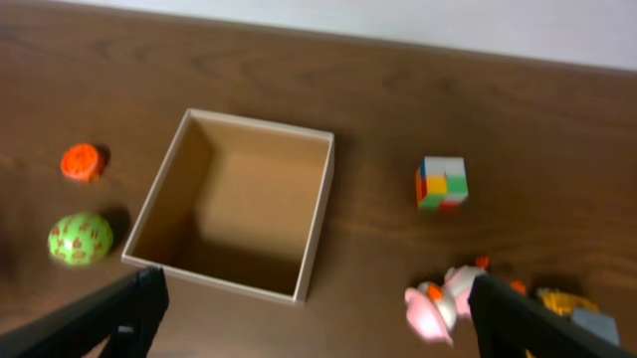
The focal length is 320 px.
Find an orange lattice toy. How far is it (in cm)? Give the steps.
Pixel: (83, 160)
Edge pixels: (65, 153), (100, 171)
Size in the image = sqrt((100 - 65)^2 + (171 - 153)^2) = 39 px
Physical size ≈ 5.8 cm
Distance = focal length * physical size / size in the image = 320 * 5.8 / 39 = 47.6 cm
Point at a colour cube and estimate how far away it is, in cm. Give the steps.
Pixel: (441, 174)
Edge pixels: (441, 157), (441, 209)
Size in the image = 209 - 157 = 52 px
Physical size ≈ 6.8 cm
Distance = focal length * physical size / size in the image = 320 * 6.8 / 52 = 41.8 cm
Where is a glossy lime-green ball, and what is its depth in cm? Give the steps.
Pixel: (81, 235)
Edge pixels: (80, 213), (80, 265)
Size in the image = 265 - 213 = 52 px
Physical size ≈ 6.2 cm
Distance = focal length * physical size / size in the image = 320 * 6.2 / 52 = 38.2 cm
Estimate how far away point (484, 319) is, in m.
0.087
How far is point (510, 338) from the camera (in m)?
0.078
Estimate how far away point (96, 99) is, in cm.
53.4
